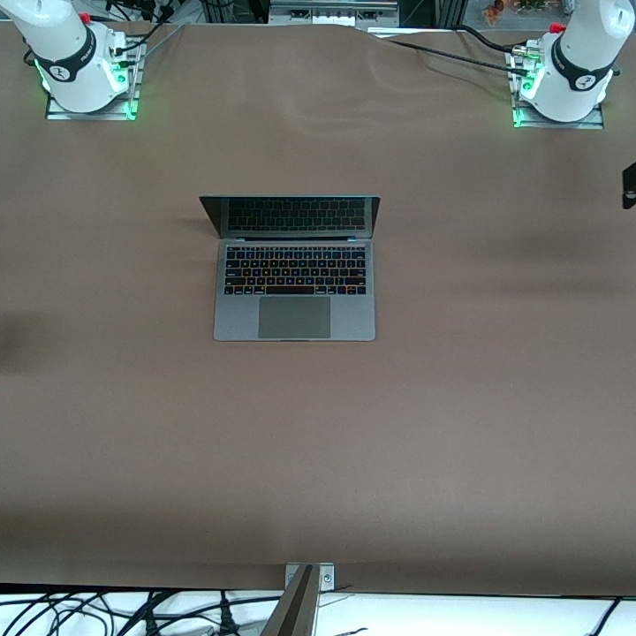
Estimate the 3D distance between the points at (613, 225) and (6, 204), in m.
1.242
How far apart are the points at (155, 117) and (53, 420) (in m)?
0.668
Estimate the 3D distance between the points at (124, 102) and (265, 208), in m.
0.428
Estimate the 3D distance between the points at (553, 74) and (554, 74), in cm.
0.3
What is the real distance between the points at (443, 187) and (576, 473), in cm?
60.6
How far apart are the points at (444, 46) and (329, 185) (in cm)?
44.5
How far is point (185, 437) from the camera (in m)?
1.034
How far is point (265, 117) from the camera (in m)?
1.236
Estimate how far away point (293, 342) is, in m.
1.089
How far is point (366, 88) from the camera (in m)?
1.249
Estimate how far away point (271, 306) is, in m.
1.103
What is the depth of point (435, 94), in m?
1.258
